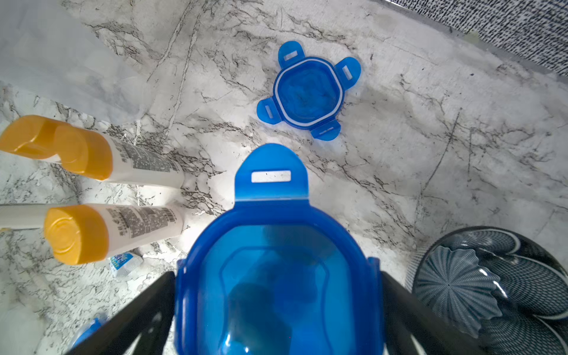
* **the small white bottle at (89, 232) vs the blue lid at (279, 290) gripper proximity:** The blue lid
